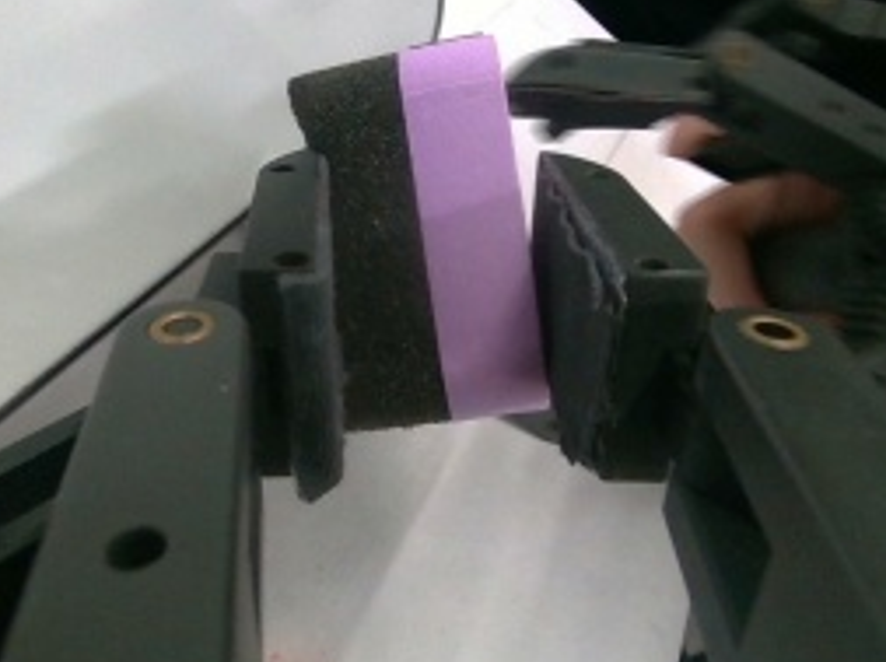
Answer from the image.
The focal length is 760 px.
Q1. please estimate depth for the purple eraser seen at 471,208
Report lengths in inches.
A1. Approx. 4.6 in

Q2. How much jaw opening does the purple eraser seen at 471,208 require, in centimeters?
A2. Approx. 1.5 cm

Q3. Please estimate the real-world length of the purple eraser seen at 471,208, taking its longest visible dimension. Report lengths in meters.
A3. Approx. 0.058 m

